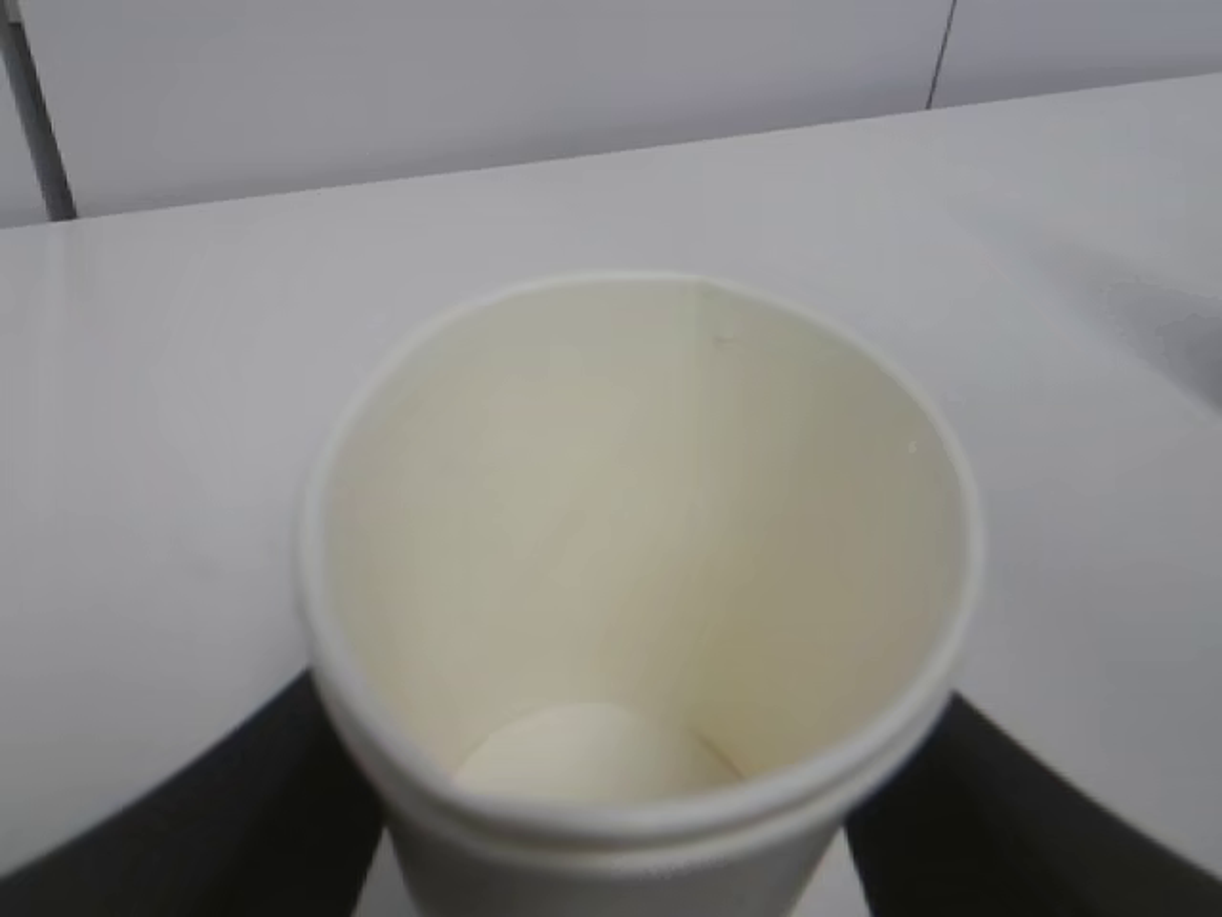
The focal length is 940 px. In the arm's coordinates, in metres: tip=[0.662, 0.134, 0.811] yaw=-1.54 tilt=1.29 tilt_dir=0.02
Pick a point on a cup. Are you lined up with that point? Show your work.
Cup: pixel (642, 533)
Where the gripper would land if it went straight down: (613, 854)
Offset right in the image ~ 0.002 m
Offset up in the image ~ 0.022 m
Image right, in the arm's axes = (cos(yaw), sin(yaw)) = (cos(-1.54), sin(-1.54)) = (0.031, -1.000)
Image up, in the arm's axes = (-sin(yaw), cos(yaw)) = (1.000, 0.031)
Move = offset right * image right + offset up * image up = 0.002 * (0.031, -1.000) + 0.022 * (1.000, 0.031) = (0.022, -0.001) m
Goal = tip + move = (0.662, 0.134) + (0.022, -0.001) = (0.684, 0.133) m
Length of the move = sqrt(0.022**2 + (-0.001)**2) = 0.022 m
Lined up (within 0.02 m)? 0.022 >= 0.02, so no
